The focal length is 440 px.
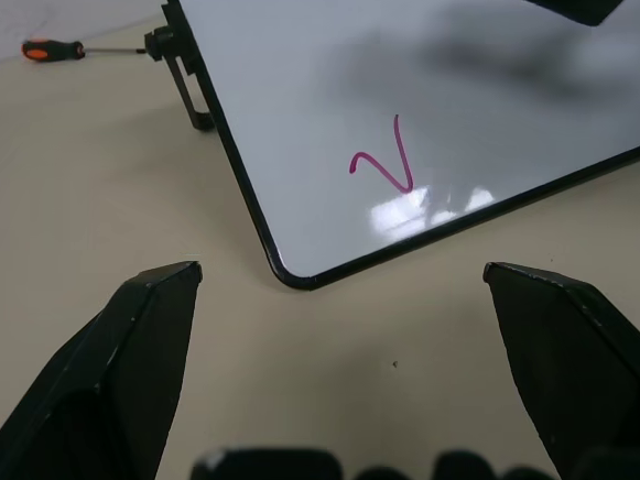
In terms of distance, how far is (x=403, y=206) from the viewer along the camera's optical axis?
191 millimetres

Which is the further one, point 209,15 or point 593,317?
point 209,15

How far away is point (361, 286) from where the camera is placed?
178 mm

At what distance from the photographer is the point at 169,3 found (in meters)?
0.20

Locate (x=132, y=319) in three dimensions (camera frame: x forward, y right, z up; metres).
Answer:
(0.067, -0.029, -0.012)

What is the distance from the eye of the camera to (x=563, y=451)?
7.5 cm

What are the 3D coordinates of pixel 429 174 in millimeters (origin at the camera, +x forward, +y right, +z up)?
(195, 48, 29)

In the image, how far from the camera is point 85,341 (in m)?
0.06

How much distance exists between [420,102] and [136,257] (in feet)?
0.50

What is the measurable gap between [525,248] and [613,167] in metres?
0.07

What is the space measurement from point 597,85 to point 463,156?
78 millimetres

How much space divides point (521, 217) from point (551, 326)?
0.13 m

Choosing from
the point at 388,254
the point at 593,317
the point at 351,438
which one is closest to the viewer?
the point at 593,317

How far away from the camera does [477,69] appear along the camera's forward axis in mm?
208

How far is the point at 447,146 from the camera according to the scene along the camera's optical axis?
0.20 m

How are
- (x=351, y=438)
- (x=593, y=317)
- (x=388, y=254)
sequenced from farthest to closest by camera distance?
1. (x=388, y=254)
2. (x=351, y=438)
3. (x=593, y=317)

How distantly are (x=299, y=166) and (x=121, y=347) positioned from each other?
13.8 centimetres

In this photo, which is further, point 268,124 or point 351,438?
point 268,124

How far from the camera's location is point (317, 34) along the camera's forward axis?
0.675 feet

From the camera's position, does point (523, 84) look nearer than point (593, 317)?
No

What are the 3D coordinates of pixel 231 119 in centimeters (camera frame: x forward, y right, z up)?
(19.3, -3.9, 5.4)

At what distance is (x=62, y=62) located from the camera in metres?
0.45

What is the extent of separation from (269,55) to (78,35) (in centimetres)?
40.9
